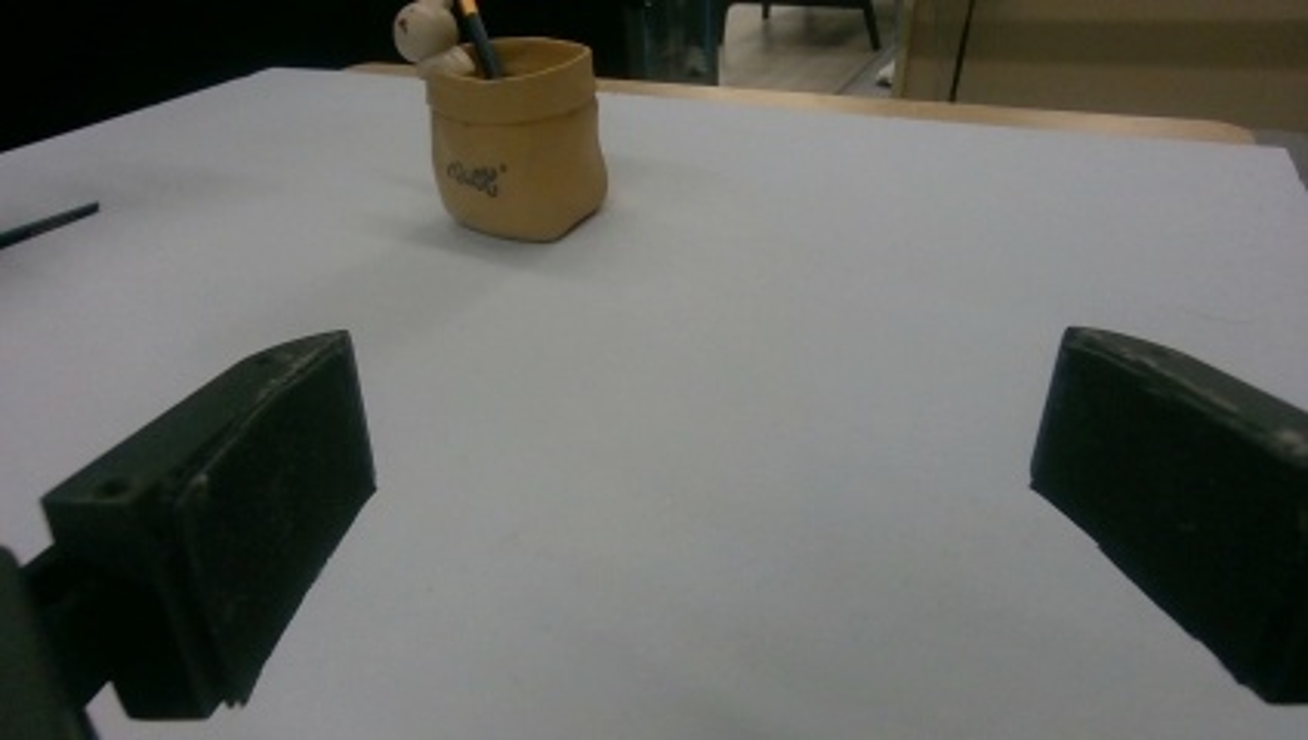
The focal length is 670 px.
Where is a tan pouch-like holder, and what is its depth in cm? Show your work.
Location: (513, 140)
Opposite edges: (434, 148), (597, 133)
Apparent size = √((597 − 434)² + (148 − 133)²) = 164 px
Real size ≈ 7.7 cm
Depth = focal length × real size ÷ apparent size = 670 × 7.7 ÷ 164 = 31.5 cm
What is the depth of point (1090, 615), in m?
0.153
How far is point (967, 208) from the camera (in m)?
0.318
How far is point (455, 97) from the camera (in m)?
0.290
